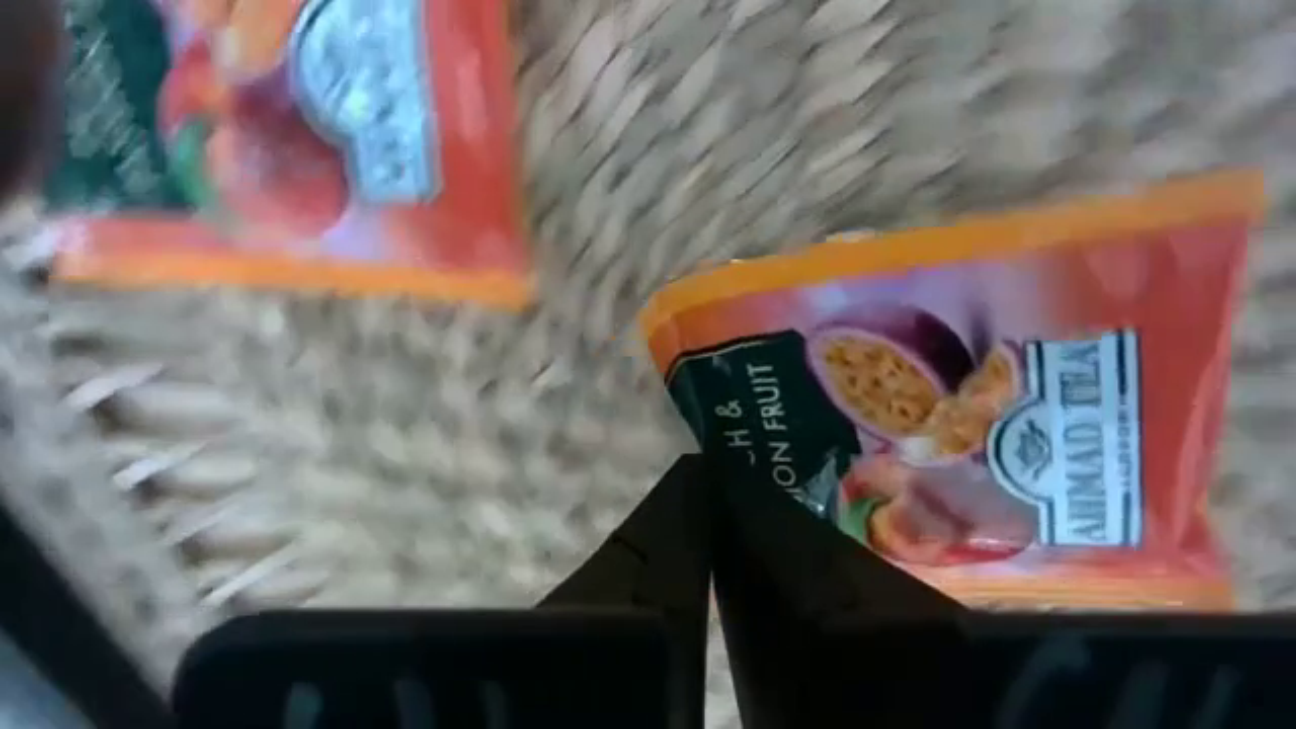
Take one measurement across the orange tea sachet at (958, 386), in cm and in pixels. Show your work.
Physical size ≈ 7.8 cm
Edges: (668, 382), (1225, 390)
Size in the image = √((1225 − 668)² + (390 − 382)²) = 557 px
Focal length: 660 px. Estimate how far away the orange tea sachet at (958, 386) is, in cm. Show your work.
Depth = focal length × physical size / size in the image = 660 × 7.8 / 557 = 9.2 cm
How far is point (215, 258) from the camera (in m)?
0.10
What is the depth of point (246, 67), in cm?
9.0
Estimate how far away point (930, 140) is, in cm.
8.3
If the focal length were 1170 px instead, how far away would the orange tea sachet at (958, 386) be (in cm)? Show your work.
Depth = focal length × physical size / size in the image = 1170 × 7.8 / 557 = 16.4 cm
